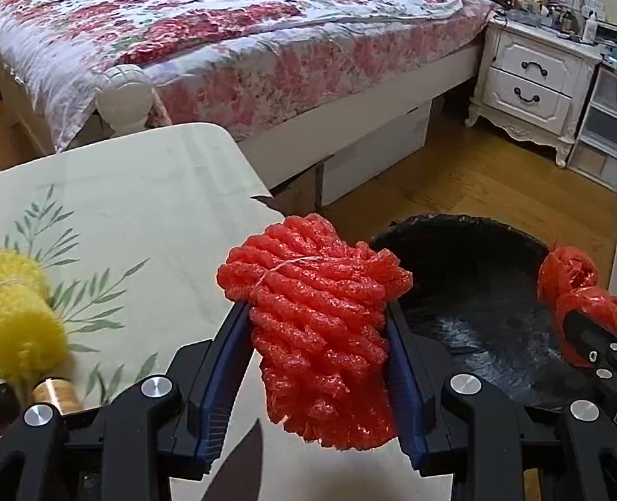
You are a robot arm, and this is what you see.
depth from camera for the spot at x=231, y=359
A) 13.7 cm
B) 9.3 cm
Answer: B) 9.3 cm
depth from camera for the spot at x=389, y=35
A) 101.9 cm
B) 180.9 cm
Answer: A) 101.9 cm
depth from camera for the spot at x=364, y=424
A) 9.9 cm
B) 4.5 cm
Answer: A) 9.9 cm
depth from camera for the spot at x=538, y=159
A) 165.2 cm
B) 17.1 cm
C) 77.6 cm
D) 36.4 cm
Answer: A) 165.2 cm
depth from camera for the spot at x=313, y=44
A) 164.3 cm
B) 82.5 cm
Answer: B) 82.5 cm
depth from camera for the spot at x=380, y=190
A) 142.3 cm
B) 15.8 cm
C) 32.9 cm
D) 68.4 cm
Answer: A) 142.3 cm
